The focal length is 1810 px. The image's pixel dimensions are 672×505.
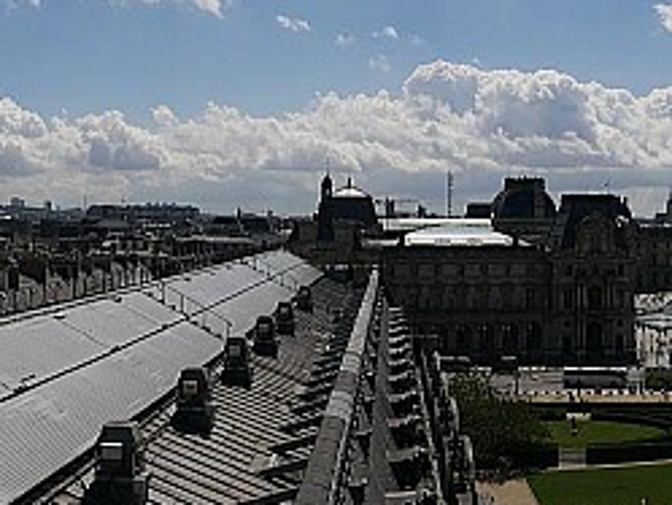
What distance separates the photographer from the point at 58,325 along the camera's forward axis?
40.6 m

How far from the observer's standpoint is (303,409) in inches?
1540

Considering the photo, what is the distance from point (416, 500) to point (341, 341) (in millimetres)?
29390

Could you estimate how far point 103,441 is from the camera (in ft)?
78.9

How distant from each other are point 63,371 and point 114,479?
10.2 meters

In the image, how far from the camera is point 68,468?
2547 centimetres

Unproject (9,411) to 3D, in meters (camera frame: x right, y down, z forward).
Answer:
(-5.00, 2.43, 27.62)

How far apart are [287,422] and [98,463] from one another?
42.3 ft

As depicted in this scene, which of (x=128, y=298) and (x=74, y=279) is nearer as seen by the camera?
(x=128, y=298)

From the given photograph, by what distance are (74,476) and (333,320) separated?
47.2 m

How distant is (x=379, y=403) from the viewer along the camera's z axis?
39094 millimetres

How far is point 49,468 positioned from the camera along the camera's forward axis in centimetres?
2474

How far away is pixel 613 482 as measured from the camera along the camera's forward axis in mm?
78227

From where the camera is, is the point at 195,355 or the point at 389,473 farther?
the point at 195,355

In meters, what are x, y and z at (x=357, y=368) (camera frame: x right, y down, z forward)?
(0.46, 2.53, 39.49)

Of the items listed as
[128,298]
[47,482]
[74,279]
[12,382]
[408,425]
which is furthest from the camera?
[74,279]

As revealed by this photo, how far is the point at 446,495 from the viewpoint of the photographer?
135ft

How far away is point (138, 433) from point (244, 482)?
3523mm

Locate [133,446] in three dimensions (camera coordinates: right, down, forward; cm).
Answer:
(-269, 258, 2403)

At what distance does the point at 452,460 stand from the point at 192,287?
57.8ft

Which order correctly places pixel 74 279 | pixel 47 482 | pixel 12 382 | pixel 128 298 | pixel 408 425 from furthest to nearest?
pixel 74 279, pixel 128 298, pixel 408 425, pixel 12 382, pixel 47 482

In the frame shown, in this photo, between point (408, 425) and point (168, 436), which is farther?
point (408, 425)

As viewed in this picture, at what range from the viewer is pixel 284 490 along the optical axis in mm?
27766
